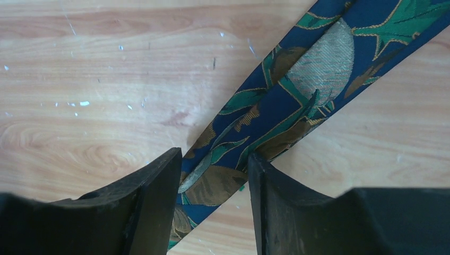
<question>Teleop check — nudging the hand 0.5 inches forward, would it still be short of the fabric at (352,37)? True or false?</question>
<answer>True</answer>
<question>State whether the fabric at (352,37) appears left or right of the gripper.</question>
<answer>Right!</answer>
